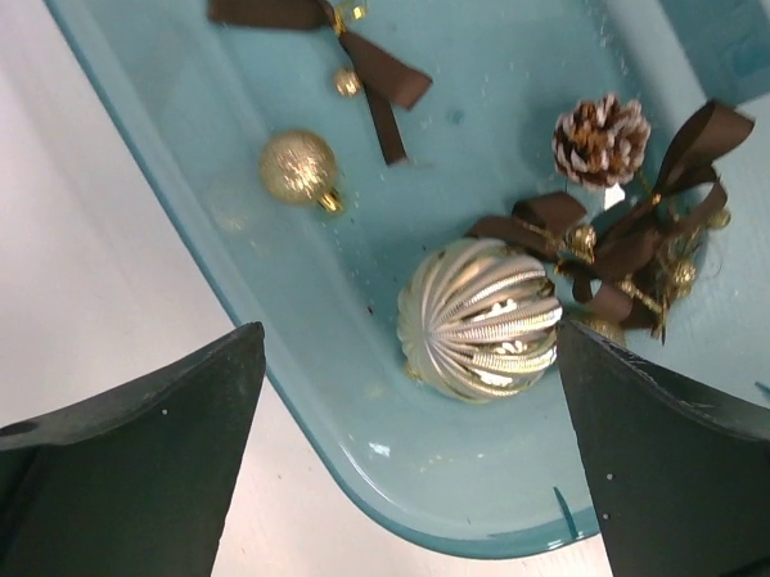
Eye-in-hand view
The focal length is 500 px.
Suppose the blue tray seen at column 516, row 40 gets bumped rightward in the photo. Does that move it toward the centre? no
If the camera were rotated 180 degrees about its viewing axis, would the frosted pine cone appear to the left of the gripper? yes
